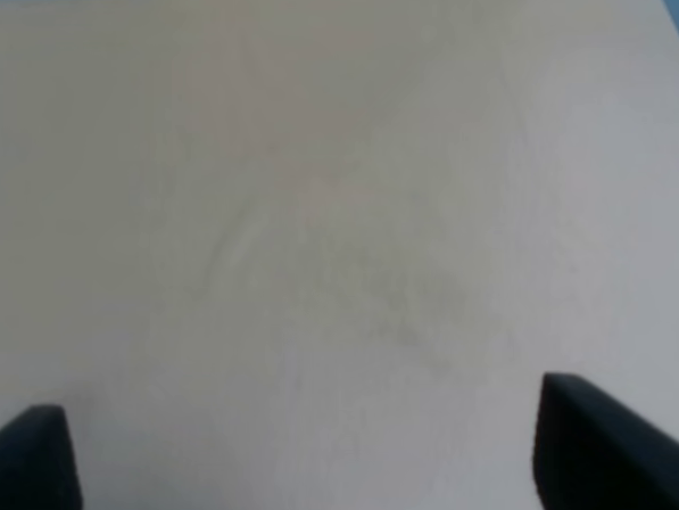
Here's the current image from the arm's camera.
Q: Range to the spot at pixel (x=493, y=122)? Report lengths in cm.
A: Looks like 50.3 centimeters.
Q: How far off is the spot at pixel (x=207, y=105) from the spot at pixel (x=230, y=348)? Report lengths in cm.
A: About 19.8 centimeters.
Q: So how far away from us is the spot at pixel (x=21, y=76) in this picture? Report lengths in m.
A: Estimated at 0.536 meters.
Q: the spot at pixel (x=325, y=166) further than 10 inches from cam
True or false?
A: true
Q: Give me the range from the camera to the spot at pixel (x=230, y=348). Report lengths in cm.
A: About 41.1 centimeters.
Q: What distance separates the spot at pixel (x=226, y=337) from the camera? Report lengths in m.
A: Approximately 0.415 meters.
